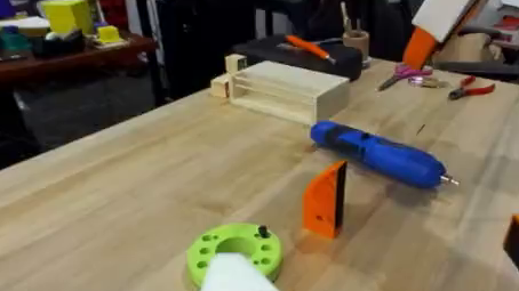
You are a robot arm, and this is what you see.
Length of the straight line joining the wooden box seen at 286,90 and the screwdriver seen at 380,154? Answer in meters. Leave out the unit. 0.241
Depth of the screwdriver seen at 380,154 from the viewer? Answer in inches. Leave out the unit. 21.1
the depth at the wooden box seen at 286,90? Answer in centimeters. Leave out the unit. 69.5
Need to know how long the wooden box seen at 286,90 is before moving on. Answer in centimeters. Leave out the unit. 21.2
